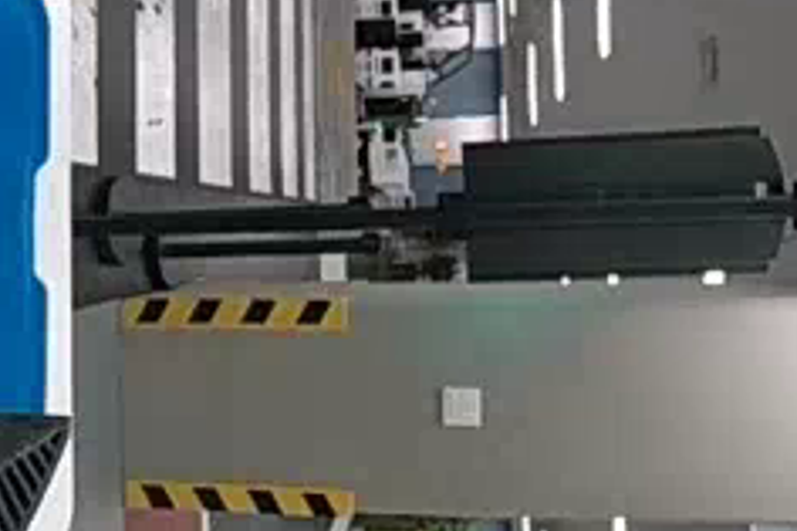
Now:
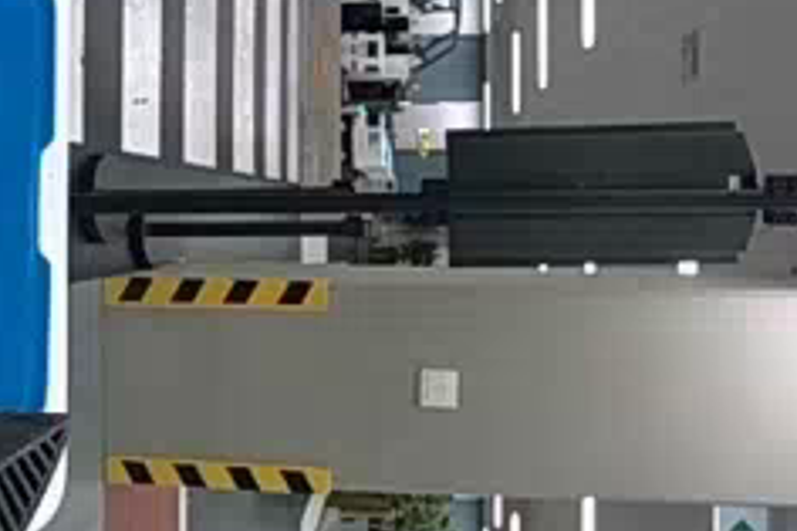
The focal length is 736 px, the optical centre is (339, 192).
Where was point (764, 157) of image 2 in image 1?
[791, 162]
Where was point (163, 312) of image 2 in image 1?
[180, 333]
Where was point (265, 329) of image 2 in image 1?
[282, 349]
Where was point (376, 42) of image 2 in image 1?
[391, 58]
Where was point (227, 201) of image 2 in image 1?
[243, 220]
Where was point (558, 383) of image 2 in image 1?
[585, 400]
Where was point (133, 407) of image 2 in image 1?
[152, 431]
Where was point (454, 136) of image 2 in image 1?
[470, 150]
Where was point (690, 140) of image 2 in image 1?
[714, 147]
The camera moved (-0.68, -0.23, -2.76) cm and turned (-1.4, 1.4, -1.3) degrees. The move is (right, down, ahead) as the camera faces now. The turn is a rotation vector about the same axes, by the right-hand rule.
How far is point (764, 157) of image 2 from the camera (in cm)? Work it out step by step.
Same point in image 1: (791, 162)
Lens distortion: small
With the camera's turn undone = (791, 162) rotated by (1.4, -1.4, 1.3) degrees = (768, 154)
Parallax in x = 768 - 764 = 4 px, too small to triangulate
Depth by eye ≈ 343.5 cm
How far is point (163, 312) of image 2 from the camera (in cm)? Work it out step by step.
Same point in image 1: (180, 333)
Lens distortion: small
With the camera's turn undone = (180, 333) rotated by (1.4, -1.4, 1.3) degrees = (159, 311)
Parallax in x = 159 - 163 = -4 px, too small to triangulate
Depth by eye ≈ 256.1 cm
